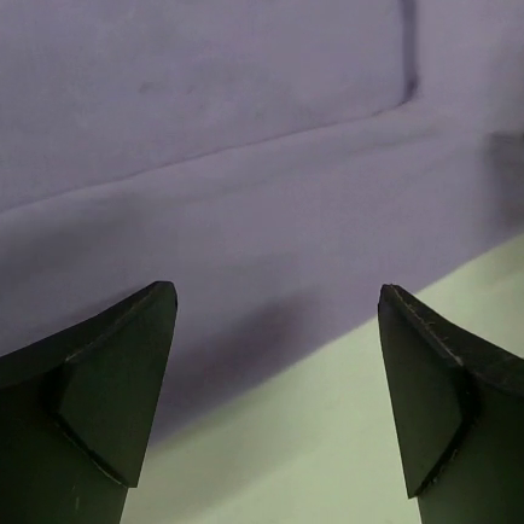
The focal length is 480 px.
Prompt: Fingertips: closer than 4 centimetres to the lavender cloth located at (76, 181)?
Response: no

